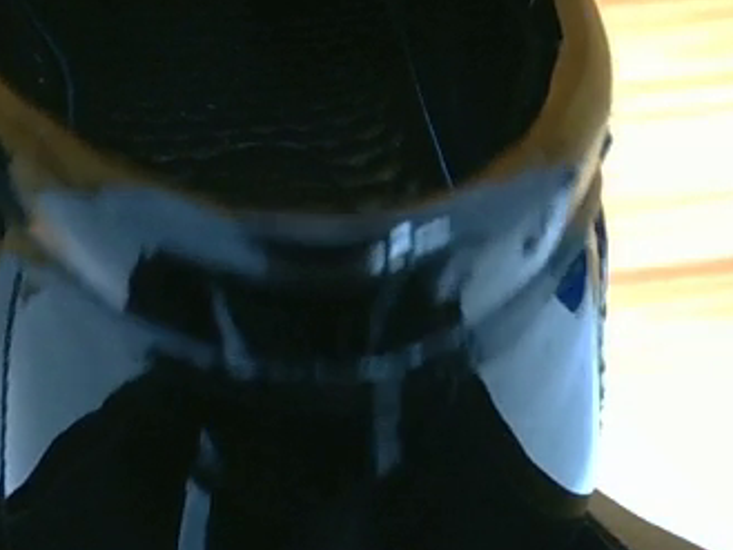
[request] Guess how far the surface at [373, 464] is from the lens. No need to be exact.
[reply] Around 8 cm.
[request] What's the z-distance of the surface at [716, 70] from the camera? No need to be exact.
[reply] Around 25 cm.
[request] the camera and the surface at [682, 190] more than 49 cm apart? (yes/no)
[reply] No.
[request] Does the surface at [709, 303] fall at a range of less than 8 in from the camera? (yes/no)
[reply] No.
